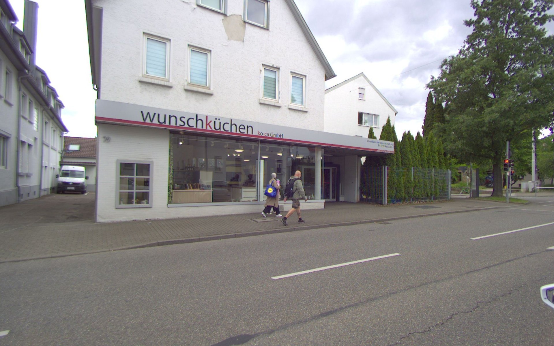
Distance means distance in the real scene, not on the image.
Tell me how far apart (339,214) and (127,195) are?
7.89 m

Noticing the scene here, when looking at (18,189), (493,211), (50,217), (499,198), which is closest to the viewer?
(50,217)

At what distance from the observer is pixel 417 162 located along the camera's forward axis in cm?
1792

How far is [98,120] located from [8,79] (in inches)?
357

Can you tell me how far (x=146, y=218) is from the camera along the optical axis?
934 centimetres

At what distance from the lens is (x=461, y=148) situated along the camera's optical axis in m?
22.2

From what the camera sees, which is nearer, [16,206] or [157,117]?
[157,117]

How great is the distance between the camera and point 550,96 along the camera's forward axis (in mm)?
19852

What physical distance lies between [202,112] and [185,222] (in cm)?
392

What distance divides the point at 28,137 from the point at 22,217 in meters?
10.9

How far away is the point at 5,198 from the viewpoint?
1305 centimetres

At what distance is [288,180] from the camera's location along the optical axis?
9.28 metres

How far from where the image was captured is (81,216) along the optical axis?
939 centimetres

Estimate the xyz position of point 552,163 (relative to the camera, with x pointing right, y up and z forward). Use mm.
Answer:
(36762, 1502, 38261)

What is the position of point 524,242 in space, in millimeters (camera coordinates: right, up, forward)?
(5837, -1542, 6749)

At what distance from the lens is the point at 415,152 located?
59.0 feet

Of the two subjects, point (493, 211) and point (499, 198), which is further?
point (499, 198)

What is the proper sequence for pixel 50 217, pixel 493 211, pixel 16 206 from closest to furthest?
1. pixel 50 217
2. pixel 16 206
3. pixel 493 211

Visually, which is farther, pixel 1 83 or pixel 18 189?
pixel 18 189

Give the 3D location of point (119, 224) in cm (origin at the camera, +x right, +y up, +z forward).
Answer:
(-466, -140, 832)

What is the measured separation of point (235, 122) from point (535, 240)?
30.8ft

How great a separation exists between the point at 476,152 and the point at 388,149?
544 inches

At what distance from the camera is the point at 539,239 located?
277 inches
